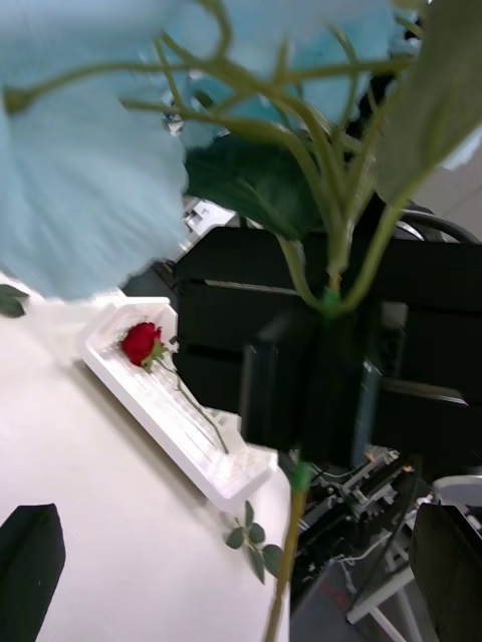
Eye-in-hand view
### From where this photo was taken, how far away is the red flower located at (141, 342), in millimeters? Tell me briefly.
Looking through the camera, the red flower located at (141, 342) is about 753 mm away.

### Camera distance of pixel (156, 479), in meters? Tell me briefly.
Looking through the camera, pixel (156, 479) is about 0.559 m away.

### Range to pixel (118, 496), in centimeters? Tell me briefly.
In this image, the depth of pixel (118, 496) is roughly 47.6 cm.

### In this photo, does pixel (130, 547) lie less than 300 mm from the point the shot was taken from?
No.

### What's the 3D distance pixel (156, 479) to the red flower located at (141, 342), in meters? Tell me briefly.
The red flower located at (141, 342) lies at a distance from pixel (156, 479) of about 0.278 m.

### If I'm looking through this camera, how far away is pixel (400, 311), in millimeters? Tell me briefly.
In this image, the depth of pixel (400, 311) is roughly 103 mm.

